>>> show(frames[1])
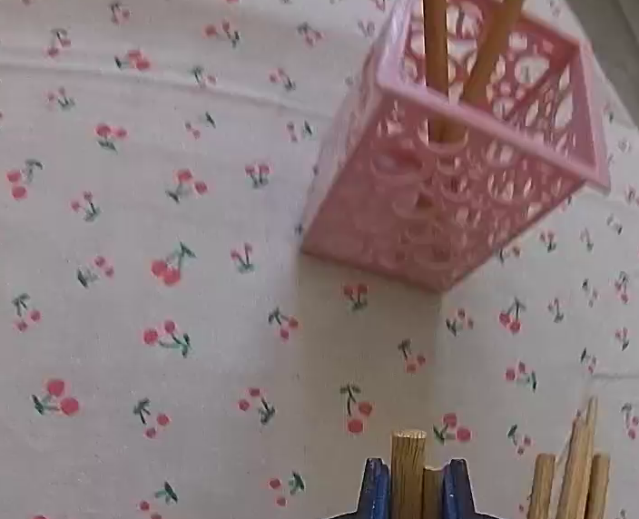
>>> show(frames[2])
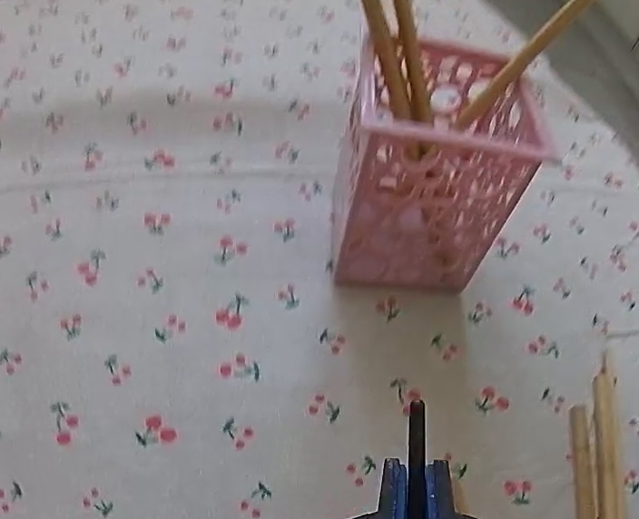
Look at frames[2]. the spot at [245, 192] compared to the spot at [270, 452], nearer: The spot at [270, 452]
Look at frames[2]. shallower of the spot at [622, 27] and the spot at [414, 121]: The spot at [414, 121]
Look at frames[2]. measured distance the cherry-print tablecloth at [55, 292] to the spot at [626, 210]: 0.356 m
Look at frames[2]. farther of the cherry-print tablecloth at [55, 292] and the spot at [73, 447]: The cherry-print tablecloth at [55, 292]
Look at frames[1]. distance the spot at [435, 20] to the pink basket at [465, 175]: 0.058 m
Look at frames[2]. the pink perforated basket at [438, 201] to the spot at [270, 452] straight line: 0.123 m
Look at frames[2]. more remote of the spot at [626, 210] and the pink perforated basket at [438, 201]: The spot at [626, 210]
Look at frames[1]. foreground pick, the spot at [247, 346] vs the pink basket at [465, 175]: The pink basket at [465, 175]
